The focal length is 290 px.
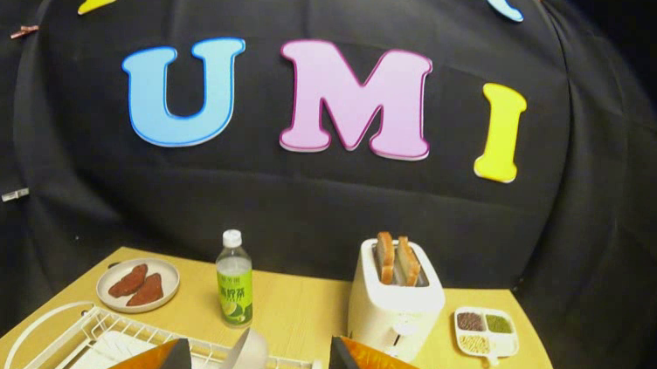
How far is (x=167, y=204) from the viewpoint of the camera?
652mm

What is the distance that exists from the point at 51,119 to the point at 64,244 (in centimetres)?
50.3

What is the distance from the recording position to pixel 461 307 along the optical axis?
541 millimetres

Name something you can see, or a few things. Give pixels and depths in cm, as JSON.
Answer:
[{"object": "light wooden bench", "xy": [302, 315], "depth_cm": 50.3}]

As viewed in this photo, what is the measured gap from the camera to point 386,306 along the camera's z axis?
34.5 cm

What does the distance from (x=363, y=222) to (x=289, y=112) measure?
34.1cm

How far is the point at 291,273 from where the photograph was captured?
0.72 metres

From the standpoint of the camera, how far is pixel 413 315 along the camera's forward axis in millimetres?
338

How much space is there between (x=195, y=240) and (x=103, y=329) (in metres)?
0.38

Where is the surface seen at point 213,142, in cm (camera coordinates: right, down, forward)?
(-25.9, -11.9, 62.1)

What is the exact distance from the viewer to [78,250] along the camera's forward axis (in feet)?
2.23

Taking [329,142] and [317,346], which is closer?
[317,346]

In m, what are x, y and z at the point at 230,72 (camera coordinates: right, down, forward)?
(-0.205, -0.303, 0.585)

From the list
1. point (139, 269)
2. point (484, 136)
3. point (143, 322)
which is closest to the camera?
point (143, 322)

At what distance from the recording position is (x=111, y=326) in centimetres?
34.3

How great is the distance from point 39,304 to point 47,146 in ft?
2.14

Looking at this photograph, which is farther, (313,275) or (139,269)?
(313,275)

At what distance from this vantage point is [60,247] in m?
0.63
